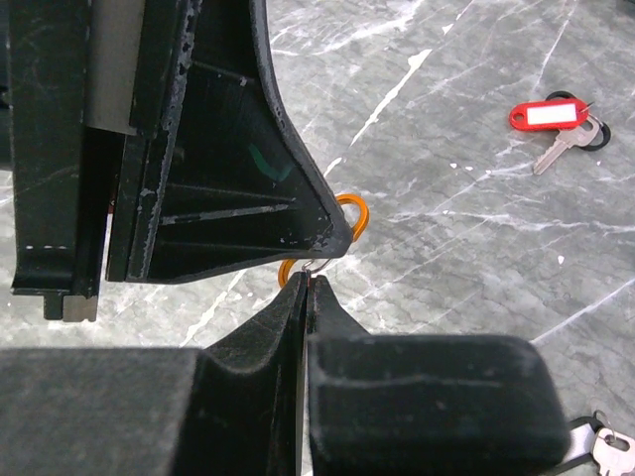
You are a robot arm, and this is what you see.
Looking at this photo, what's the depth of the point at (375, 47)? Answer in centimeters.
It's about 30.8 centimeters away.
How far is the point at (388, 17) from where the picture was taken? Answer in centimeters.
About 31.4 centimeters.
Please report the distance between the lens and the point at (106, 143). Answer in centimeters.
That's 8.3 centimeters.
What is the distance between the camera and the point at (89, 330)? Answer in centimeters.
Approximately 27.3 centimeters.
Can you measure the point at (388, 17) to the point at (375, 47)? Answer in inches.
~1.2 inches
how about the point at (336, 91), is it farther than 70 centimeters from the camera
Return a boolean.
False
